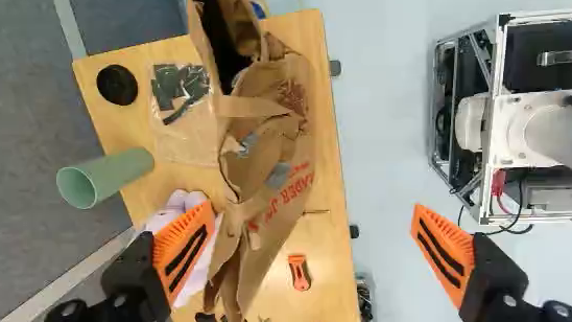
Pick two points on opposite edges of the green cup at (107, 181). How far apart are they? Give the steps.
Real size ≈ 8.3 cm
Opposite edges: (101, 157), (111, 195)
Size in pixels = √((111 - 101)² + (195 - 157)²) = 39 px
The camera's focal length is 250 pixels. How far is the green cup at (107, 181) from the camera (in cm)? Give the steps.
Depth = focal length · real size / size in pixels = 250 · 8.3 / 39 = 53.2 cm
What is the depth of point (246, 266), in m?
0.288
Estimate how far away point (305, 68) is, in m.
0.481
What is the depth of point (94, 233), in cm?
62.9
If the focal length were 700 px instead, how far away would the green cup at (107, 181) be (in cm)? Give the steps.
Depth = focal length · real size / size in pixels = 700 · 8.3 / 39 = 149.0 cm
